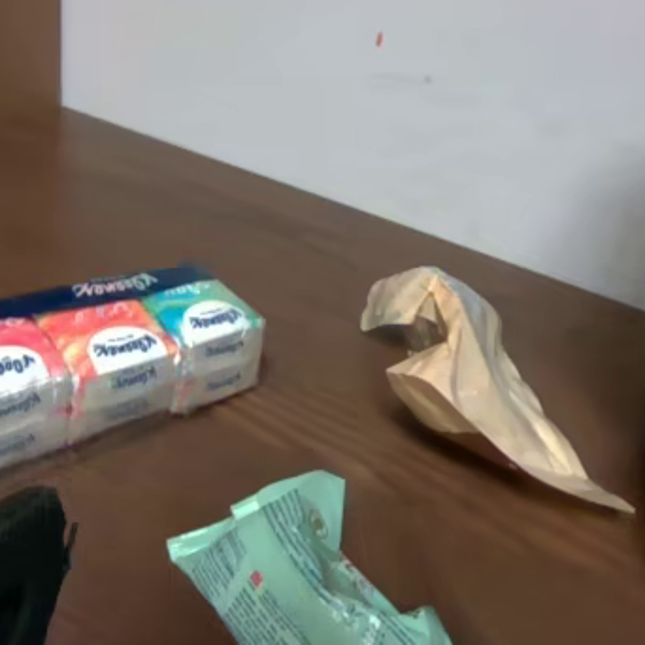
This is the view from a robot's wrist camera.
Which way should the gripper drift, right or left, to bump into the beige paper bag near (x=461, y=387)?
right
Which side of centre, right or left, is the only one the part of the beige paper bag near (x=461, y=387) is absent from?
left
